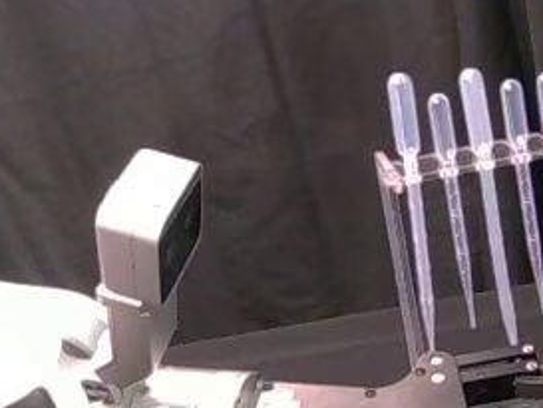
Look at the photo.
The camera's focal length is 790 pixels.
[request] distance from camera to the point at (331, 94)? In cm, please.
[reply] I'd say 119 cm.
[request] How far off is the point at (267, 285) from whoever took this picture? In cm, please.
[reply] 132 cm.
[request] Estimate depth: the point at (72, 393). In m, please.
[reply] Estimated at 0.37 m.
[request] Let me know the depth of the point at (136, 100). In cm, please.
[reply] About 129 cm.
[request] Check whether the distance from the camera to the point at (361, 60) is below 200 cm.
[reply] Yep
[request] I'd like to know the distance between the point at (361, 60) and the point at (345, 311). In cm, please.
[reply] Roughly 41 cm in a straight line.
